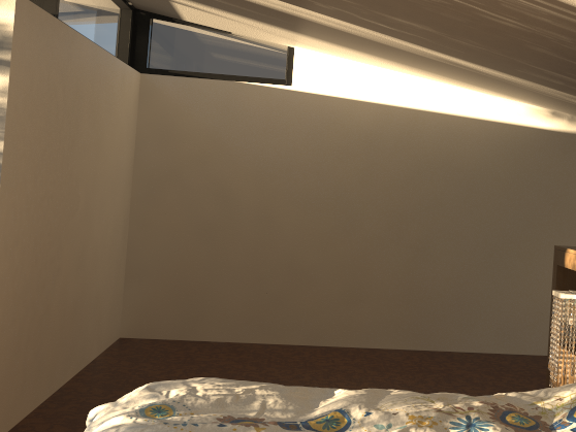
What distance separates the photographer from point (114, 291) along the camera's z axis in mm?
6784

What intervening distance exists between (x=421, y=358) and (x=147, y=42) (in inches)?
124

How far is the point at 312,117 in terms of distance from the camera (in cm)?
706

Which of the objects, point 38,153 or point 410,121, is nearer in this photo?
point 38,153

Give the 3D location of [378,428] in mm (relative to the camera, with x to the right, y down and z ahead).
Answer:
(248, 582, 2531)

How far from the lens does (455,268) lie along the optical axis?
23.2 feet

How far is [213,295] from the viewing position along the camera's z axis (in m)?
7.13

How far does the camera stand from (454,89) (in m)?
7.03

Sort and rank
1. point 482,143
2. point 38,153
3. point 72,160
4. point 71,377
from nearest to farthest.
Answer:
1. point 38,153
2. point 72,160
3. point 71,377
4. point 482,143

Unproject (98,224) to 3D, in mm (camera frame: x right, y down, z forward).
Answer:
(-1182, 45, 6097)

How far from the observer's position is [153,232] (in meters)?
7.12

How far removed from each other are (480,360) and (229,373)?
1.96 metres

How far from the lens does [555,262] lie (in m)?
5.25

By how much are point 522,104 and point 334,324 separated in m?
2.27

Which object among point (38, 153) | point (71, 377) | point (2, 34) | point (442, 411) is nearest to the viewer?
point (442, 411)

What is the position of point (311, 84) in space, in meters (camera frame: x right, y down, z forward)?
(0.18, -1.02, 7.05)

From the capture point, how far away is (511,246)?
7071 millimetres

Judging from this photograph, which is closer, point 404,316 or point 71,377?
point 71,377

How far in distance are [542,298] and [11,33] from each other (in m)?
4.58

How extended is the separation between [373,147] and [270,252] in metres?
1.12

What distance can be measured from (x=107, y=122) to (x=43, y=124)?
4.67ft

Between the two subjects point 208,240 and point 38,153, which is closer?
point 38,153

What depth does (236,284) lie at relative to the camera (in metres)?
7.12
